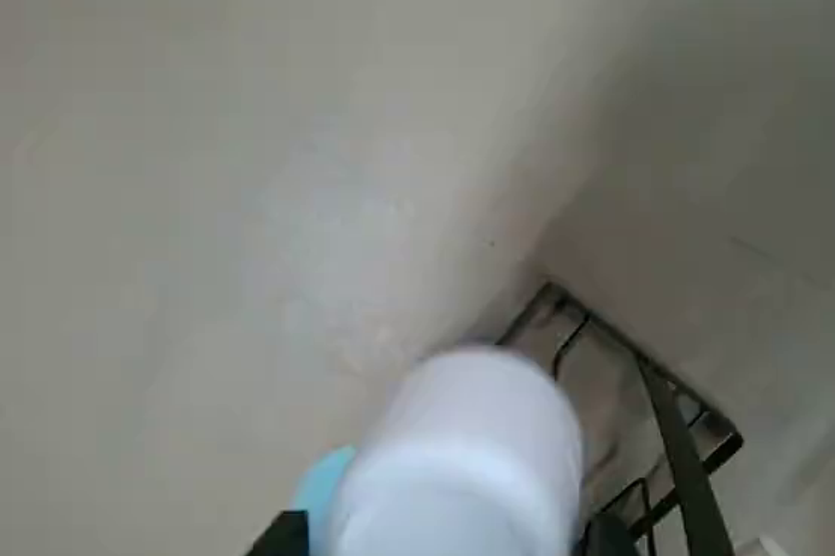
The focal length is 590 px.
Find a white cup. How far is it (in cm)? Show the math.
Position in the image: (457, 505)
Edges: (337, 494), (571, 537)
Span in the image = sqrt((571 - 337)^2 + (537 - 494)^2) = 238 px
Real span: about 6.2 cm
Depth = focal length * real span / span in the image = 590 * 6.2 / 238 = 15.4 cm
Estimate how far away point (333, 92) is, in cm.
28.5
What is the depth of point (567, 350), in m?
0.315
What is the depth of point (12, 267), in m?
0.330
